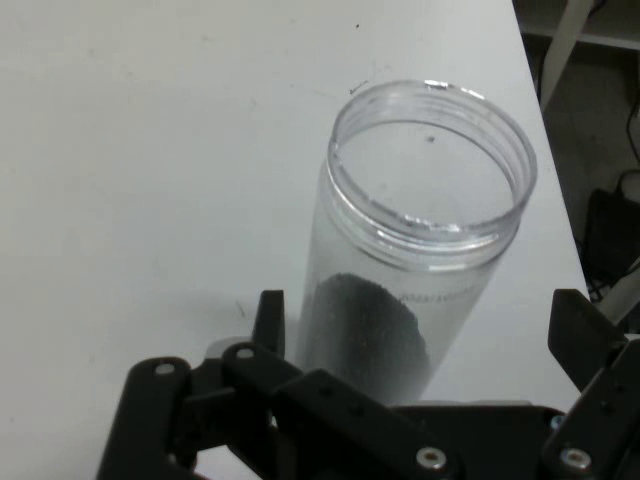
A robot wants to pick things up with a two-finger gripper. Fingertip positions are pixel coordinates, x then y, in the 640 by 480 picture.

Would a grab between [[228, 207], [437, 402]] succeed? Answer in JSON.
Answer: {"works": false, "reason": "slips"}

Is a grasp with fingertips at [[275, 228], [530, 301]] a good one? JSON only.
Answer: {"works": true}

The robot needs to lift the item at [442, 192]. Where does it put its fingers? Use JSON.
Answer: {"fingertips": [[289, 184], [543, 263]]}

